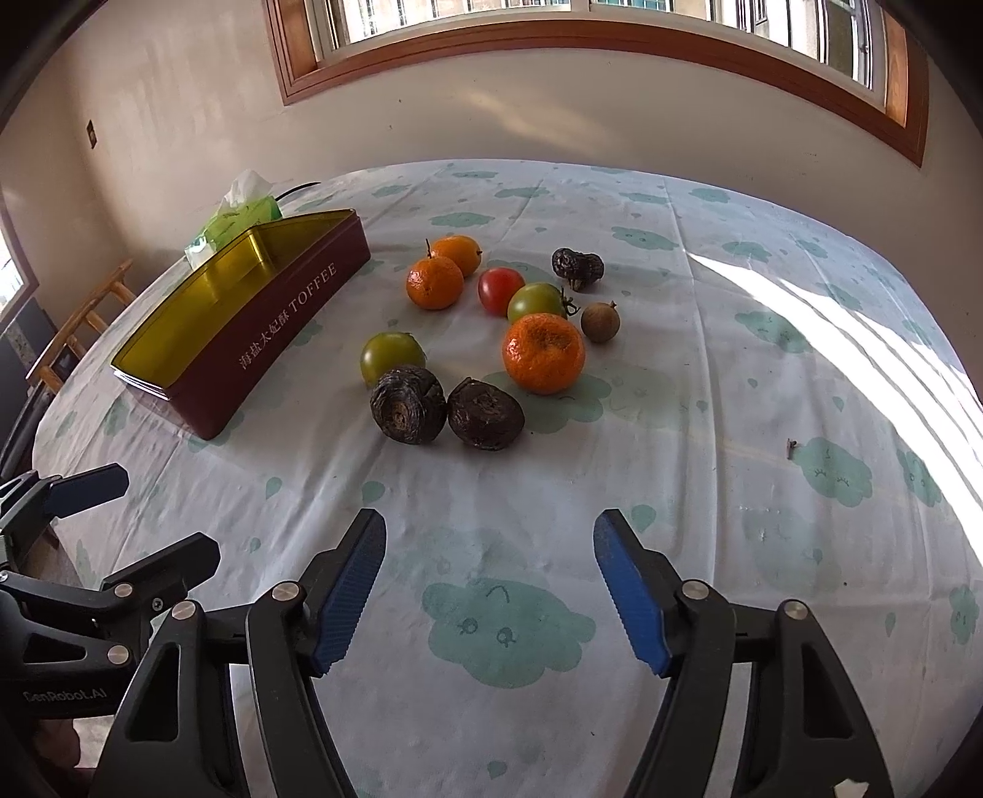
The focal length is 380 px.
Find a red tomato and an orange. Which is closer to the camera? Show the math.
Red tomato: pixel (499, 283), depth ~ 23.2 cm
Orange: pixel (544, 353), depth ~ 18.0 cm
Comparison: 18.0 < 23.2
Answer: orange
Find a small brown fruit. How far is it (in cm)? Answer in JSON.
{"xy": [599, 322], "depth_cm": 21.1}
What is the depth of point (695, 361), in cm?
20.8
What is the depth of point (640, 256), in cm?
28.9
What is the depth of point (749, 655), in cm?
5.4
